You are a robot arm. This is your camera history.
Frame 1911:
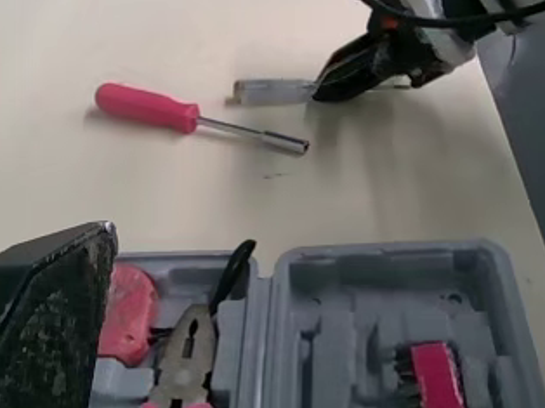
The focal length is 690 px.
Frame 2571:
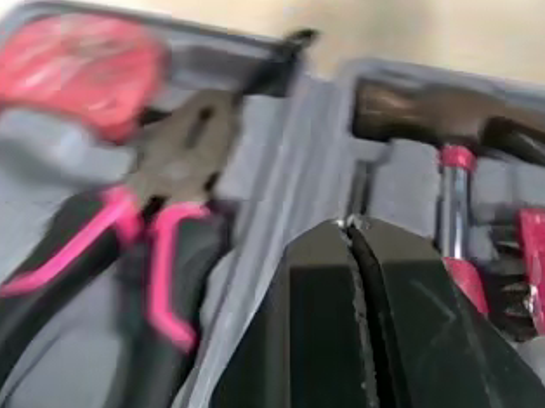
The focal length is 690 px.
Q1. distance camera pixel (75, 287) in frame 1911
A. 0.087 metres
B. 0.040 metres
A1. A. 0.087 metres

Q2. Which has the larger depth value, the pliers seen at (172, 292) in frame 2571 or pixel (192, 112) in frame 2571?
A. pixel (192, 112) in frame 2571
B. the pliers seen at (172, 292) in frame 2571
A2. A. pixel (192, 112) in frame 2571

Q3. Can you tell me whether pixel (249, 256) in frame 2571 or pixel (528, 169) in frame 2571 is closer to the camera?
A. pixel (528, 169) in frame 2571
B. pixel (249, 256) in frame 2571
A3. B. pixel (249, 256) in frame 2571

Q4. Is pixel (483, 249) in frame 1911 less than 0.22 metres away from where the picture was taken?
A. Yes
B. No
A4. B. No

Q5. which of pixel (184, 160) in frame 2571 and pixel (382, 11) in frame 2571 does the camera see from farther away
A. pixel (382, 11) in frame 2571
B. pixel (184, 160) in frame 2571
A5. A. pixel (382, 11) in frame 2571

